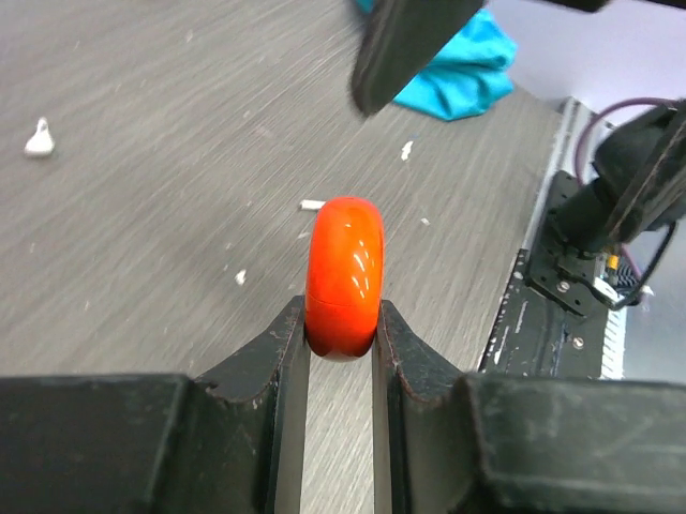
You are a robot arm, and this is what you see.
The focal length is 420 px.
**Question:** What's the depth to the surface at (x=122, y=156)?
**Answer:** around 31.9cm

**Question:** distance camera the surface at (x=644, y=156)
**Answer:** around 34.3cm

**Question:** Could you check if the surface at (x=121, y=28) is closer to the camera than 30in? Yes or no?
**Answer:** yes

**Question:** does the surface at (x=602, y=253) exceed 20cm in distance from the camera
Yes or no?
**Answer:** yes

